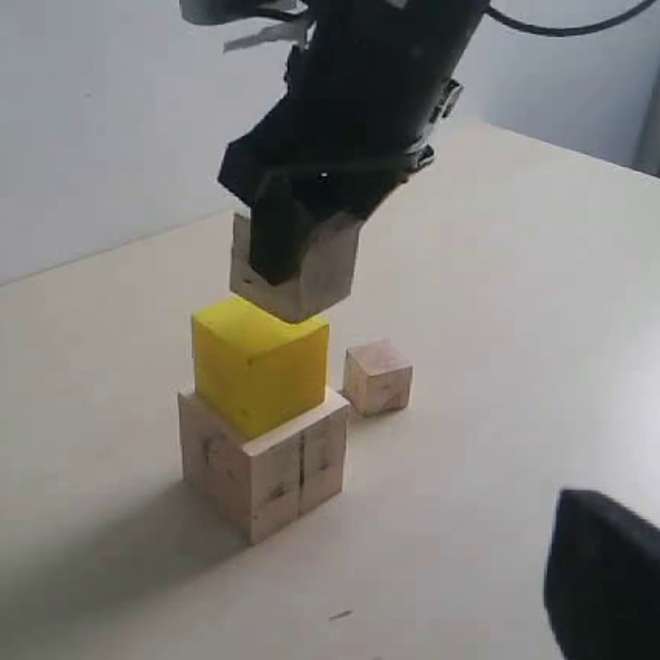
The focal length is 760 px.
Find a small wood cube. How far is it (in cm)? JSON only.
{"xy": [376, 371], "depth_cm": 57.1}
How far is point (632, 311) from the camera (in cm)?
70.6
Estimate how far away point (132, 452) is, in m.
0.555
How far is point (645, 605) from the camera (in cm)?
9.4
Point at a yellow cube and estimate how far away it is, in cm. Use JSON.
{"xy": [261, 364], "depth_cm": 42.5}
